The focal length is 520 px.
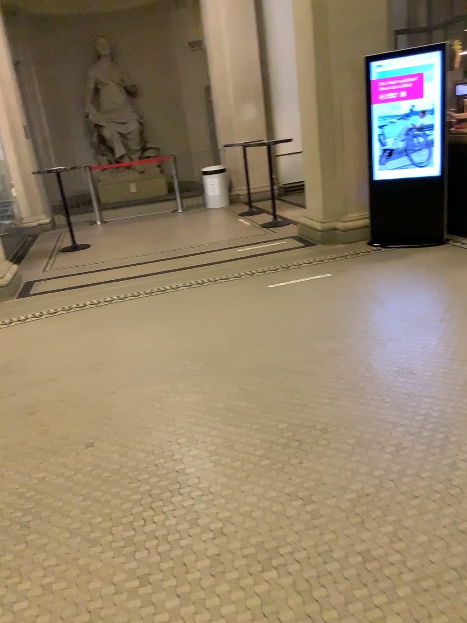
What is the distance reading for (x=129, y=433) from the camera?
2.52 m

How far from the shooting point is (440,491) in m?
1.88

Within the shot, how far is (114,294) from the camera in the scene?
4895 mm

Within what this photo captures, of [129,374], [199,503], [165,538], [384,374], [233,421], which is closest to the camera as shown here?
[165,538]

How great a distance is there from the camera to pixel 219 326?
12.3 feet

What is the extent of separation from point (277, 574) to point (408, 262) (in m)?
3.65

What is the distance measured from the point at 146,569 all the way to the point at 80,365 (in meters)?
1.89

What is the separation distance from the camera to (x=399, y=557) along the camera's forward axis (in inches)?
64.3

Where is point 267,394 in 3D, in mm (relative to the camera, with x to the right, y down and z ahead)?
(186, 474, 2729)

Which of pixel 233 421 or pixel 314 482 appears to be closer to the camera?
pixel 314 482

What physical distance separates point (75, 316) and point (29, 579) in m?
2.87

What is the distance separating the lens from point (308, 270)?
4.89 meters

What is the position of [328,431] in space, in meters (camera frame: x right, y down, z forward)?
(0.44, 0.57, 2.34)

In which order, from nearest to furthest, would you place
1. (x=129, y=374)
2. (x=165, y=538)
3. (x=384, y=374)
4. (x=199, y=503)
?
(x=165, y=538) < (x=199, y=503) < (x=384, y=374) < (x=129, y=374)

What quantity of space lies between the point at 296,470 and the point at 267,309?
199 centimetres

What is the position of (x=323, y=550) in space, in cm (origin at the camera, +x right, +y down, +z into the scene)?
(30, 81, 169)

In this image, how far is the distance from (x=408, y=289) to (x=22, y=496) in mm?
3062

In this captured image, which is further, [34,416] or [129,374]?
[129,374]

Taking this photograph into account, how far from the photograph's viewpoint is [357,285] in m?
4.28

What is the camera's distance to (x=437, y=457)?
206 centimetres

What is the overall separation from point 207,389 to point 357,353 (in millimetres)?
929

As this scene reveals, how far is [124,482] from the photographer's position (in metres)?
2.16

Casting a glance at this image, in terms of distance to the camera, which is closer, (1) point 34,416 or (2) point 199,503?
(2) point 199,503
